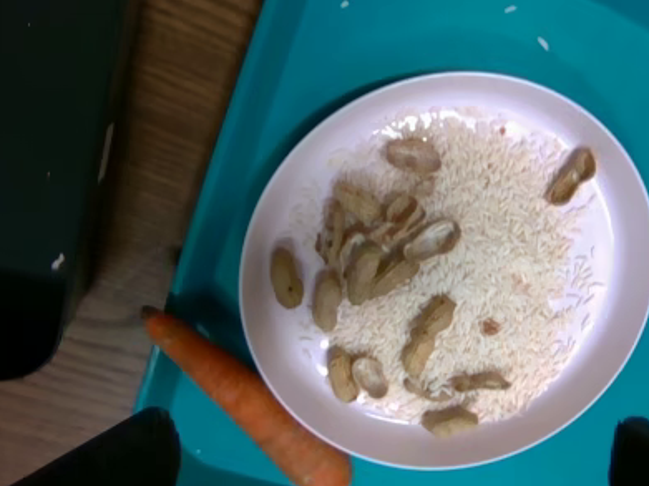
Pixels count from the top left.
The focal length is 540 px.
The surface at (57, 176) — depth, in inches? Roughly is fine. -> 9
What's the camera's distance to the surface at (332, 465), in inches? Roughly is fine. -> 10
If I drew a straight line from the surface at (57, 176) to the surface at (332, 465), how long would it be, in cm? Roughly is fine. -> 17
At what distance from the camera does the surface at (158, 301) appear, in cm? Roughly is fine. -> 26
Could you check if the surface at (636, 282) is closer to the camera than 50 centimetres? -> Yes
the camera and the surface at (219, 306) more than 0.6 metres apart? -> No
